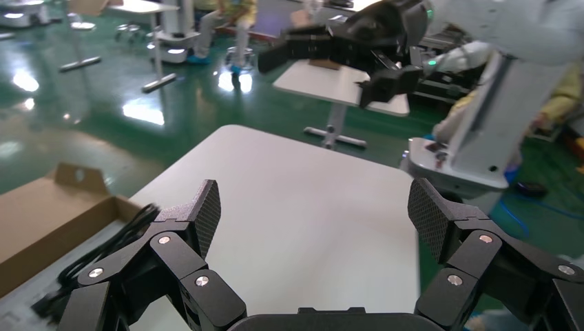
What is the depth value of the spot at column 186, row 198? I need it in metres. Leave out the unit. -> 0.643
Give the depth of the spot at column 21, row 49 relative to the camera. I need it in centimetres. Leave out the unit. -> 361.4
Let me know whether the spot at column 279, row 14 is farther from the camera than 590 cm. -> no
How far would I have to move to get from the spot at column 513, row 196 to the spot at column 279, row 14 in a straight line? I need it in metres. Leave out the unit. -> 3.868
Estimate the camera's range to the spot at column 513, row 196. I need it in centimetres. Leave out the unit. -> 229.8
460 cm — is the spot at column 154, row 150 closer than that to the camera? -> yes
